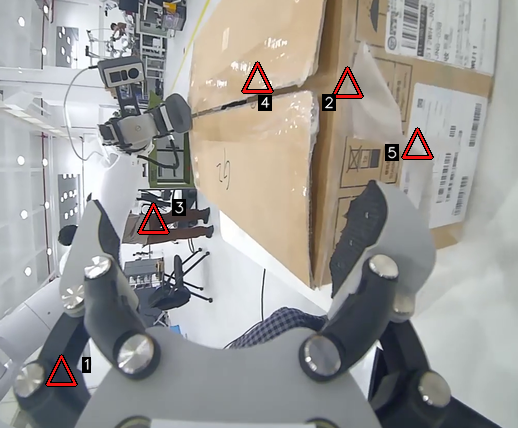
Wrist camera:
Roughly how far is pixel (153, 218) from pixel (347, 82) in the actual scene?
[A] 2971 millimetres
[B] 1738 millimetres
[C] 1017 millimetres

[A]

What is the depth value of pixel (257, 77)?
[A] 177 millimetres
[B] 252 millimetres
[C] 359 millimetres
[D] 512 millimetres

[A]

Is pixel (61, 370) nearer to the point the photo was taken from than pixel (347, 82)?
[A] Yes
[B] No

[A]

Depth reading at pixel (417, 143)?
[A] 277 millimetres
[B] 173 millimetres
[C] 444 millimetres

[B]

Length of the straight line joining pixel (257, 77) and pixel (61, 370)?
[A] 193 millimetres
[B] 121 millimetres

[A]

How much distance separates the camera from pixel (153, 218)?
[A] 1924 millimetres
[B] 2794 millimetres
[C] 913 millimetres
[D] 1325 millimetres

[B]

